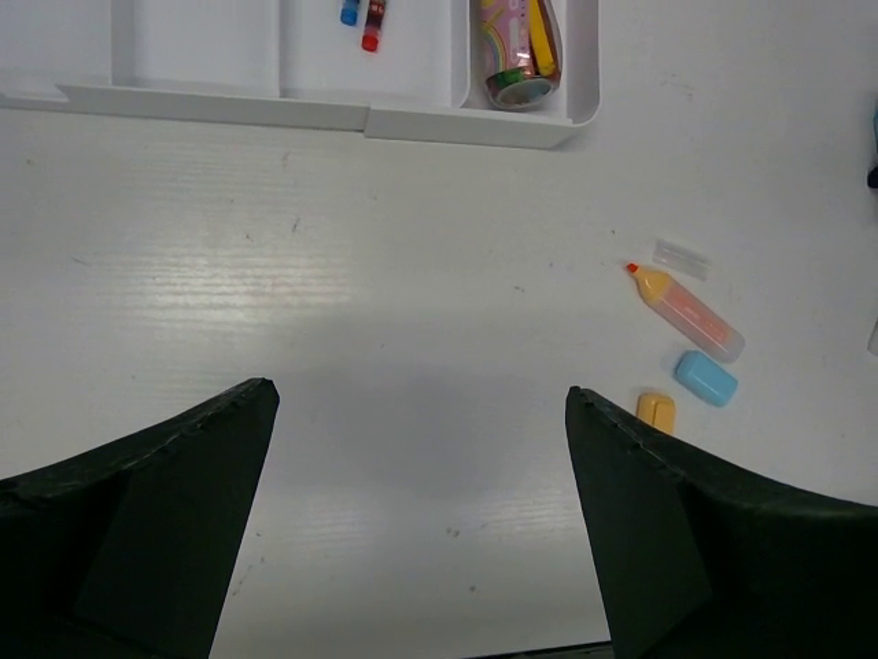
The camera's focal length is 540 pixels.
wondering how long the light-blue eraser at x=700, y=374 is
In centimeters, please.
about 4.4 centimeters
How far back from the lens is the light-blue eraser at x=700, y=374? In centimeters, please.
about 35.9 centimeters
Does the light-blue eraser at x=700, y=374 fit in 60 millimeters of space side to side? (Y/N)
Y
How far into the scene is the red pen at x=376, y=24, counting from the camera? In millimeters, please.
about 313 millimeters
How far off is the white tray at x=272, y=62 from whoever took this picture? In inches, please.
about 12.1 inches
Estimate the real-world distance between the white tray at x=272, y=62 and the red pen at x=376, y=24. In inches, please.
about 2.6 inches
